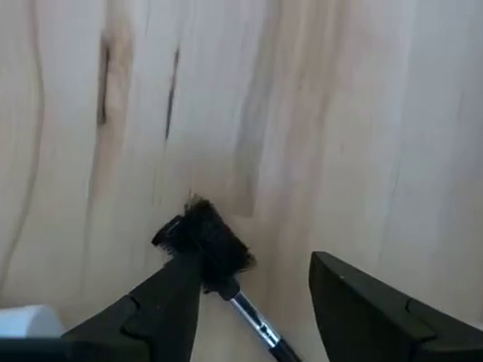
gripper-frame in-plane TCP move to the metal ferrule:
0.005 meters left, then 0.015 meters down.
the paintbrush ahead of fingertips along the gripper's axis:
0.006 meters.
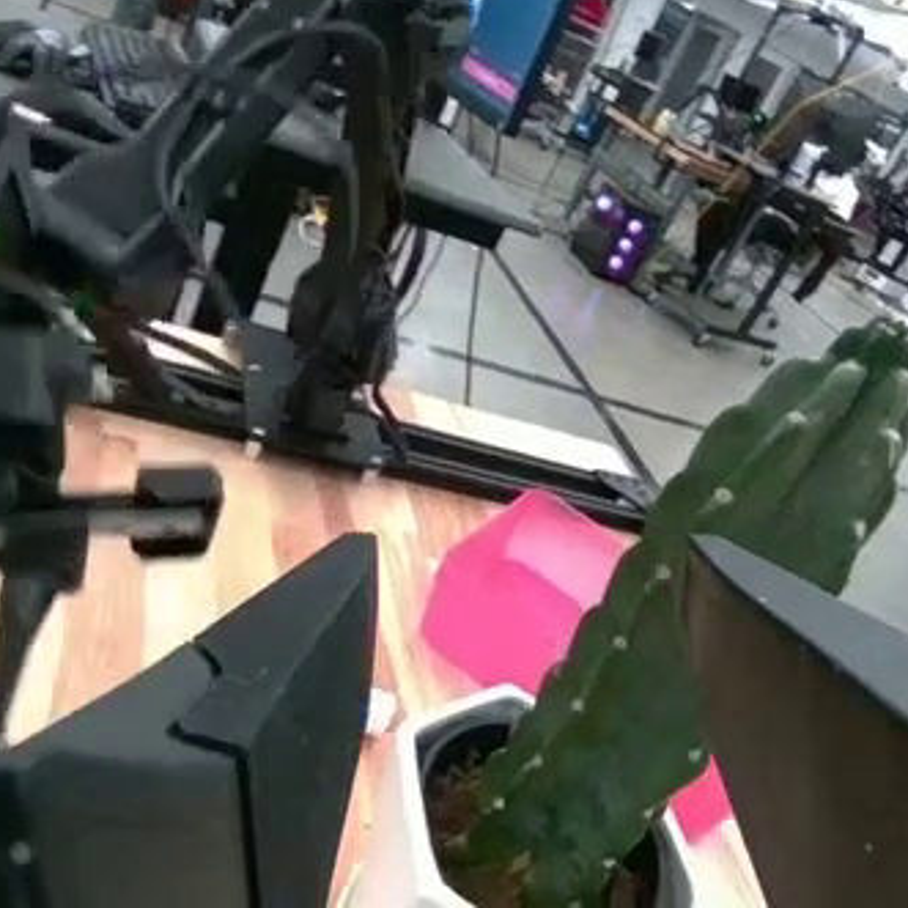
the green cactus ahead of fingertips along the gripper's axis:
0.161 meters.
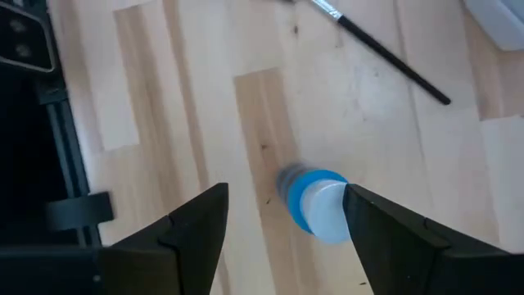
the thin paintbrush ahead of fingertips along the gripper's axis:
0.125 meters.
